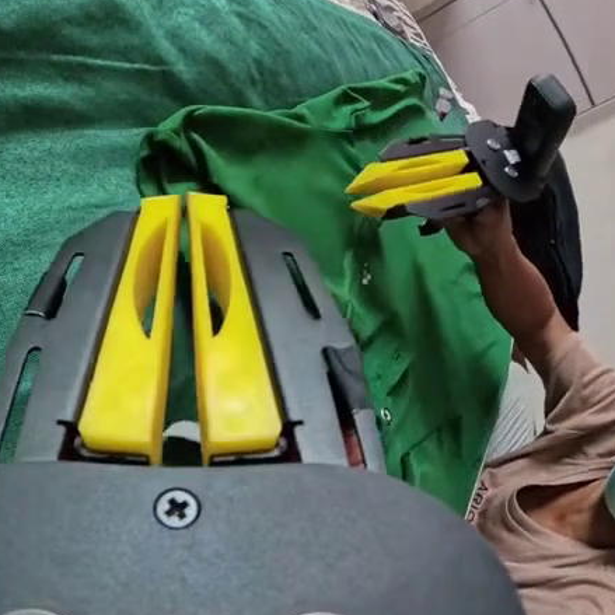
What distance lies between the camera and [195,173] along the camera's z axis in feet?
0.82

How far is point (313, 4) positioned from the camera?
45.0cm

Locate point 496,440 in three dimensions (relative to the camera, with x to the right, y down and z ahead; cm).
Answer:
(45.3, 32.4, 89.7)

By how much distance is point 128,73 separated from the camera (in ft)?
0.69

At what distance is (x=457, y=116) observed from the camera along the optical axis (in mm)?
1102

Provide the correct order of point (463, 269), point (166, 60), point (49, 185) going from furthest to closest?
point (463, 269)
point (166, 60)
point (49, 185)

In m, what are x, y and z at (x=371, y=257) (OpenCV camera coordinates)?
(0.067, -0.050, 0.409)

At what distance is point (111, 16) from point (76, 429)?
0.867ft

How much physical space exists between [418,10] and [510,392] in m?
2.67

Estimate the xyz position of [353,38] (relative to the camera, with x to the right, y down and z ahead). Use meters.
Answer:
(0.099, -0.415, 0.538)

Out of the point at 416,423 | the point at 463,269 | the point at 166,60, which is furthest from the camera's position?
the point at 463,269

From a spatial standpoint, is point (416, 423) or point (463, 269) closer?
point (416, 423)

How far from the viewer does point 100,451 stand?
0.206 ft

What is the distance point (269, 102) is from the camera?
0.35 m

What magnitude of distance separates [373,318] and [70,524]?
34.9 cm

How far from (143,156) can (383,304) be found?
0.28m

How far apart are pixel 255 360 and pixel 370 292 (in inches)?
12.67

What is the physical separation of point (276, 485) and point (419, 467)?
42.1cm

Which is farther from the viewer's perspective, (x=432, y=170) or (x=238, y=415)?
(x=432, y=170)

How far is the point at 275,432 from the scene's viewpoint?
0.07 m

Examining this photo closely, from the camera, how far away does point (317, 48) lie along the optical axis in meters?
0.42

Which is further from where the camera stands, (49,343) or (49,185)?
(49,185)

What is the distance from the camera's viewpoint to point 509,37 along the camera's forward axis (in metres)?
2.16
